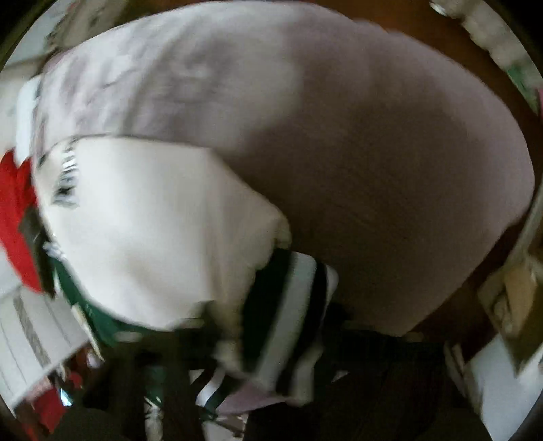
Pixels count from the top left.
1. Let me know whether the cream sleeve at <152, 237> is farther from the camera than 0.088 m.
Yes
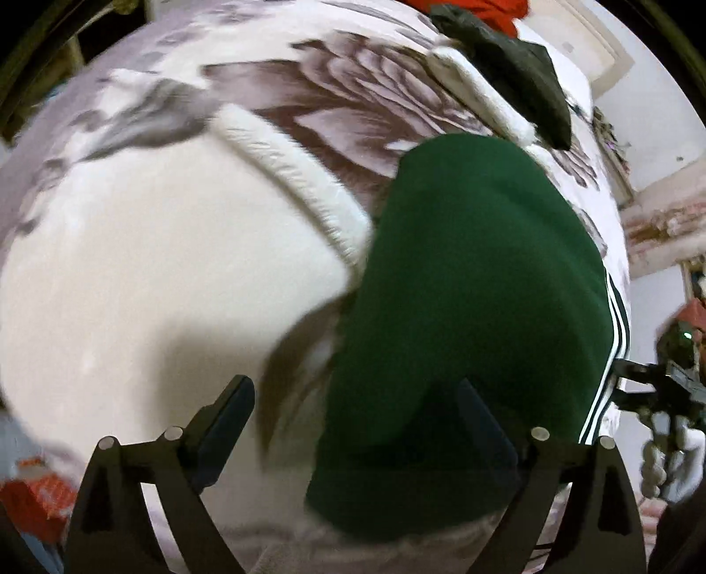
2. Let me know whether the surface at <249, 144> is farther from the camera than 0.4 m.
No
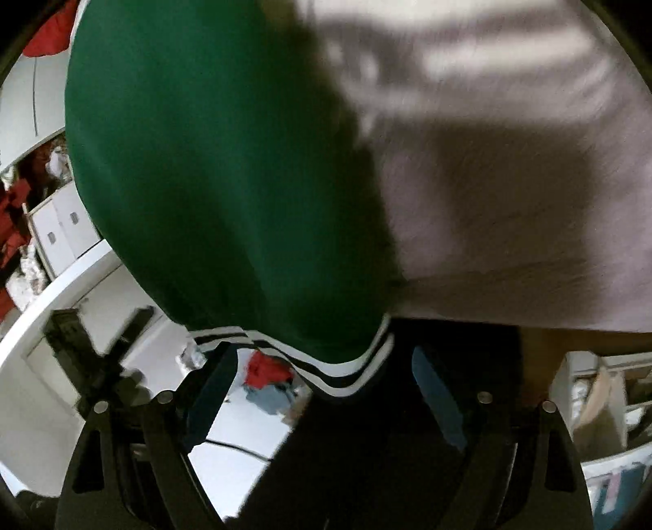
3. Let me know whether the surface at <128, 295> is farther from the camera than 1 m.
Yes
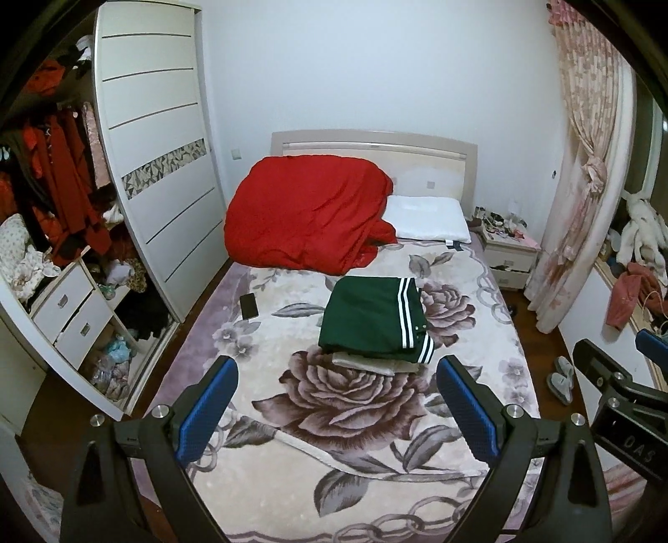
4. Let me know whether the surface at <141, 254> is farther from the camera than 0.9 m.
Yes
